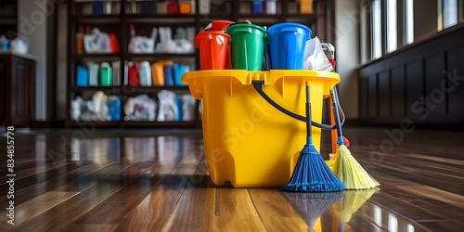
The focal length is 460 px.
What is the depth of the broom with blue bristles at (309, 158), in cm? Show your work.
Endpoints: (309, 87), (285, 191)
True size ≈ 23.6 cm
Size in pixels = √((309 - 285)² + (191 - 87)²) = 107 px
Distance from the camera = focal length × true size / size in pixels = 460 × 23.6 / 107 = 101.5 cm
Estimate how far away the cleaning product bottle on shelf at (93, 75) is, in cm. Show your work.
Endpoints: (93, 62), (93, 86)
True size ≈ 30.0 cm
Size in pixels = 86 - 62 = 24 px
Distance from the camera = focal length × true size / size in pixels = 460 × 30.0 / 24 = 575.0 cm
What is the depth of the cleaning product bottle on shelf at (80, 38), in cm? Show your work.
Endpoints: (79, 25), (79, 54)
True size ≈ 36.4 cm
Size in pixels = 54 - 25 = 29 px
Distance from the camera = focal length × true size / size in pixels = 460 × 36.4 / 29 = 577.4 cm
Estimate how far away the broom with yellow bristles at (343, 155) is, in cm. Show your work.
Endpoints: (332, 89), (376, 187)
True size ≈ 25.1 cm
Size in pixels = √((376 - 332)² + (187 - 89)²) = 107 px
Distance from the camera = focal length × true size / size in pixels = 460 × 25.1 / 107 = 107.9 cm
